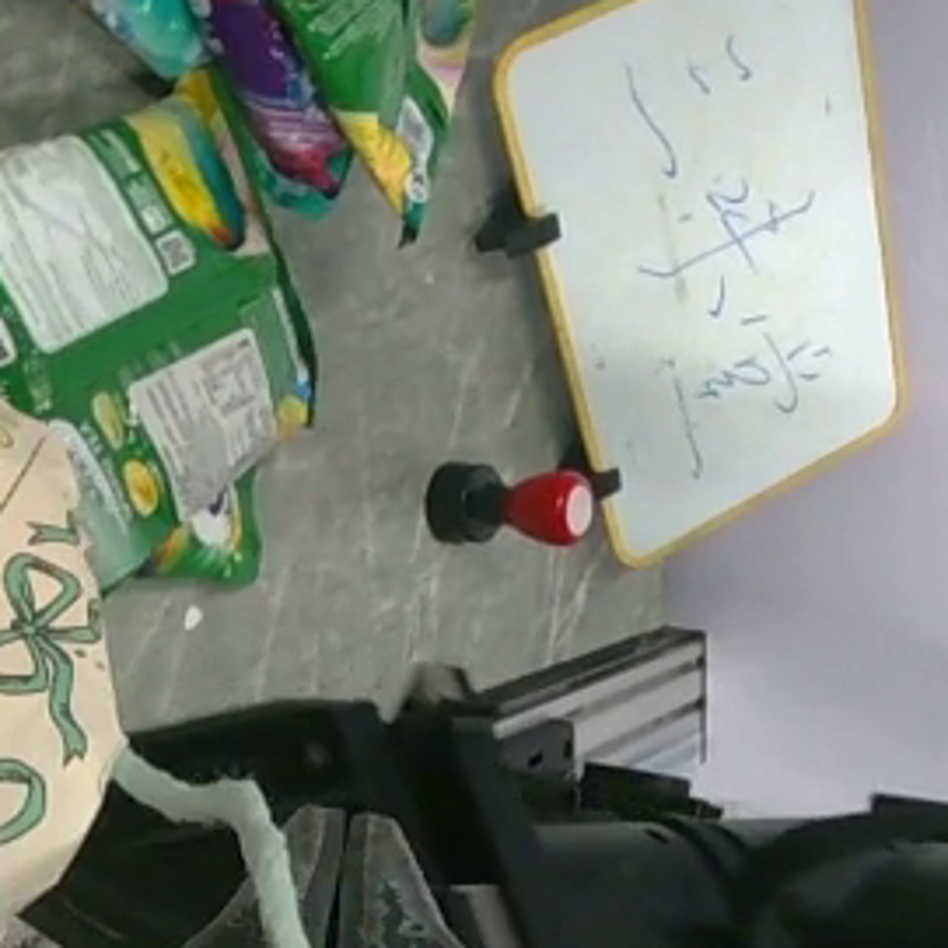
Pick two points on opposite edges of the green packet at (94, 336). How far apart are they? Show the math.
Physical size ≈ 12.7 cm
Endpoints: (25, 147), (168, 538)
Size in pixels = sqrt((168 - 25)^2 + (538 - 147)^2) = 416 px
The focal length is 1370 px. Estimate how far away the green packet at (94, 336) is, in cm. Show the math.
Distance = focal length * physical size / size in pixels = 1370 * 12.7 / 416 = 41.8 cm
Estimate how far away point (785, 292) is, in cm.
75.6
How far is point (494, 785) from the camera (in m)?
0.26
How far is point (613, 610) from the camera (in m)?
0.85
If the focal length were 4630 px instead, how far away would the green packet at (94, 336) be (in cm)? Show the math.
Distance = focal length * physical size / size in pixels = 4630 * 12.7 / 416 = 141.3 cm
